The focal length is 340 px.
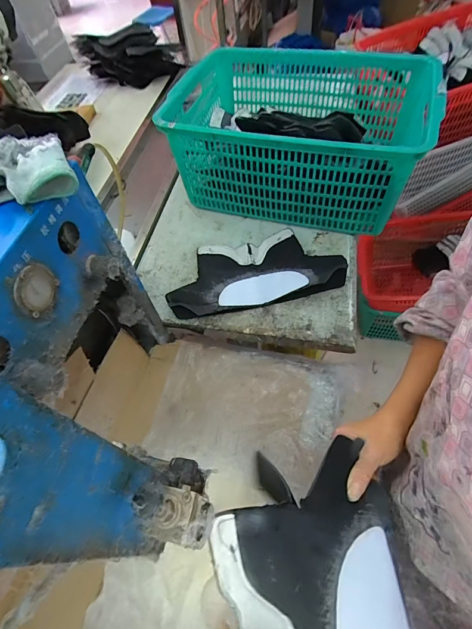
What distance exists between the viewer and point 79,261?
441 mm

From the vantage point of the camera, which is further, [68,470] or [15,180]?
[15,180]

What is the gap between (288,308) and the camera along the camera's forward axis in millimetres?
717

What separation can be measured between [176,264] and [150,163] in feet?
1.47

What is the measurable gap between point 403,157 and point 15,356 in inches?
26.71

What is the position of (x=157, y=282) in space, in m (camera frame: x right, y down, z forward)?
(-0.182, -0.074, 0.791)

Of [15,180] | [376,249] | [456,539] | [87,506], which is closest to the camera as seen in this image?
[87,506]

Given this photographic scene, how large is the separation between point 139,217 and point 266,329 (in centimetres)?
48.9

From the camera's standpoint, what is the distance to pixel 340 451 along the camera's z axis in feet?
1.28

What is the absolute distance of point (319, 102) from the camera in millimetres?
907

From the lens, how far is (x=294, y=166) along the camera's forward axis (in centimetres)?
69.4

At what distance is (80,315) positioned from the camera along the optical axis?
457mm

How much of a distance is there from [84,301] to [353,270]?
0.56m

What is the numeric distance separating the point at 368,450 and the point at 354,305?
15.17 inches

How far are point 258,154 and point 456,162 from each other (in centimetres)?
94.6

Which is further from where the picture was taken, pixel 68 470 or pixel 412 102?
pixel 412 102

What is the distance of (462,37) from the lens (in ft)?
3.86

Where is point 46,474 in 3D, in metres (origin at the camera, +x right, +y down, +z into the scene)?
(-0.083, 0.070, 0.150)

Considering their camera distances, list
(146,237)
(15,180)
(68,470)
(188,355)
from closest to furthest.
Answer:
(68,470), (15,180), (188,355), (146,237)

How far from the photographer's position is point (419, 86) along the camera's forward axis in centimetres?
86.7

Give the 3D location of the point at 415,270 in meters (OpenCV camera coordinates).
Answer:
(0.784, -0.191, 1.490)

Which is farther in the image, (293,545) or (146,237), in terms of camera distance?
(146,237)

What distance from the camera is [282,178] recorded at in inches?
28.66
